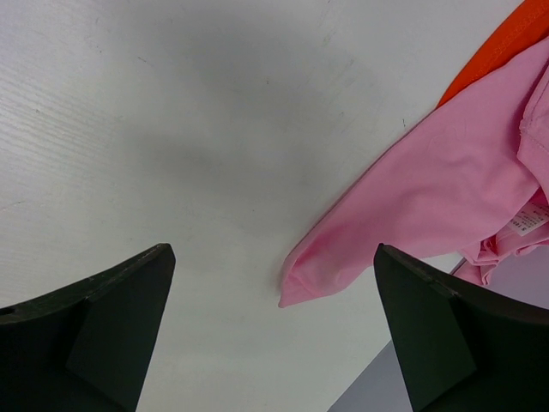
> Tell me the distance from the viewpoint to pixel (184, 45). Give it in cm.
approx. 17.3 centimetres
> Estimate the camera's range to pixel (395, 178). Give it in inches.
approx. 10.0 inches
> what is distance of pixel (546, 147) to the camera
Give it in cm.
approx. 23.9 centimetres
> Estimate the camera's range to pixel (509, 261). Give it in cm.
approx. 37.5 centimetres
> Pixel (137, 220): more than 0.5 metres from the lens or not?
nope
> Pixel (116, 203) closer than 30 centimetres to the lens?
yep
